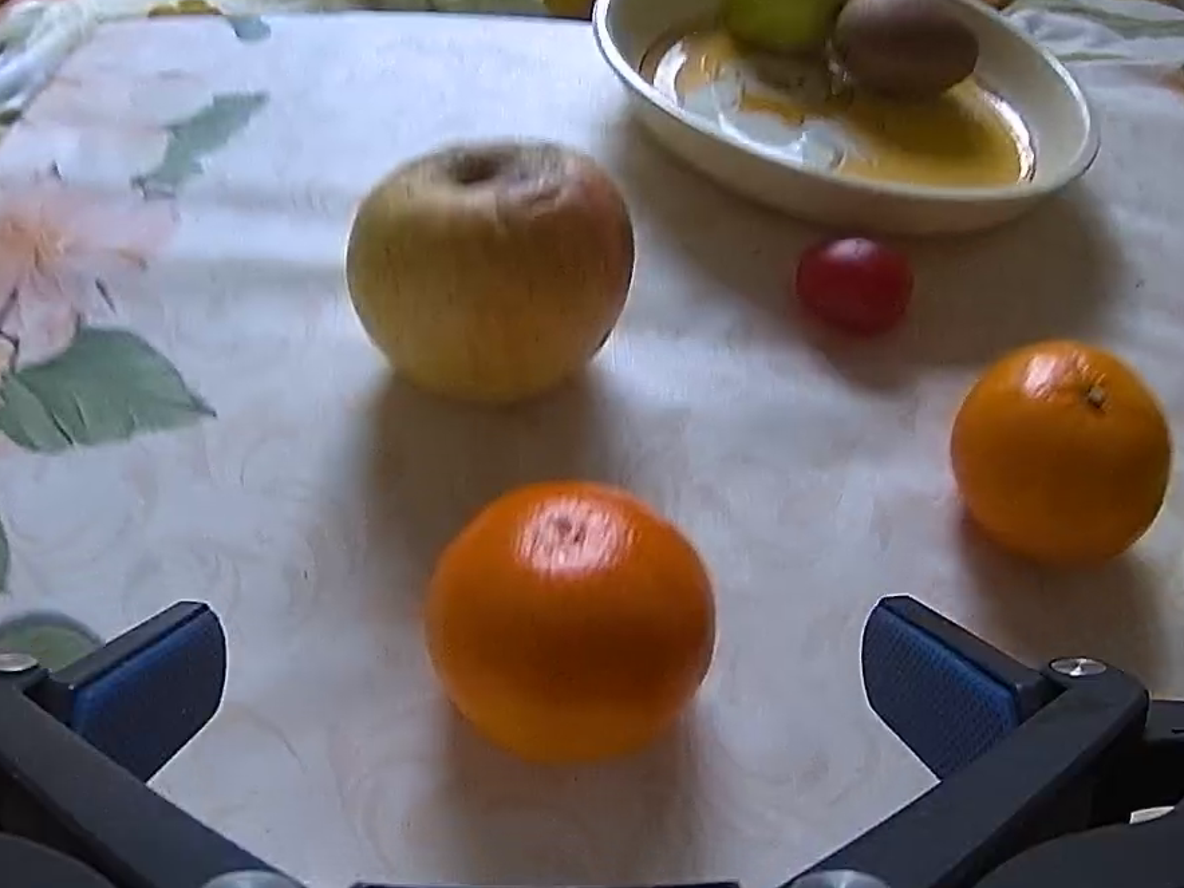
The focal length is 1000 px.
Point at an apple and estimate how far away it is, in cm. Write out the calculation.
Location: (489, 260)
Edge pixels: (346, 271), (631, 271)
Span in the image = 631 - 346 = 285 px
True span ~ 6.8 cm
Depth = focal length * true span / span in the image = 1000 * 6.8 / 285 = 23.9 cm
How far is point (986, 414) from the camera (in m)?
0.220
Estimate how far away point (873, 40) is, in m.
0.350
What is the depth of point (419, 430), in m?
0.252
